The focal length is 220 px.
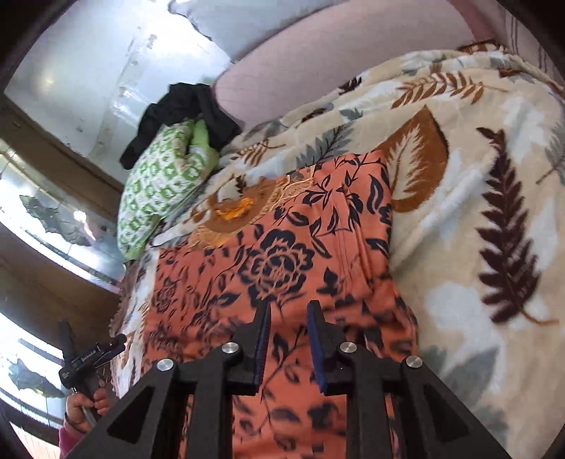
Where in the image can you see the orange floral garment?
(283, 254)

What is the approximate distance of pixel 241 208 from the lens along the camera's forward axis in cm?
34.4

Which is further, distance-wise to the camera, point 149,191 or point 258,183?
point 149,191

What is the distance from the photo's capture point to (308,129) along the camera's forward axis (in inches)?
13.35

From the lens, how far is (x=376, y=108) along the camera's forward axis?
0.267 metres

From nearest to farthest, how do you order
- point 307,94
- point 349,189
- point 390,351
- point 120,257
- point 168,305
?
point 390,351 → point 349,189 → point 168,305 → point 307,94 → point 120,257

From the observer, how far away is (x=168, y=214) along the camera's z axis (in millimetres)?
552

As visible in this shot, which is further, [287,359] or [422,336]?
[287,359]

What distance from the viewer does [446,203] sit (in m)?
0.151

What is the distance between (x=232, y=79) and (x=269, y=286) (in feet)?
1.674

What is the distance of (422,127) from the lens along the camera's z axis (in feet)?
0.655

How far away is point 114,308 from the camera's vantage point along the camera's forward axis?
0.855 m

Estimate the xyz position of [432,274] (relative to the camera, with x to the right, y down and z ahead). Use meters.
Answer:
(0.117, 0.021, 0.145)

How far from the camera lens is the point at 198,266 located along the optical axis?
1.082 ft

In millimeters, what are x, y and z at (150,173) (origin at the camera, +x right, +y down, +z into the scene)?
(-358, -199, 464)

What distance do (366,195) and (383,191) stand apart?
0.057 feet

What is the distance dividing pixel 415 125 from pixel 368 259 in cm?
19.9

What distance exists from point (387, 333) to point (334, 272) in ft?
0.217
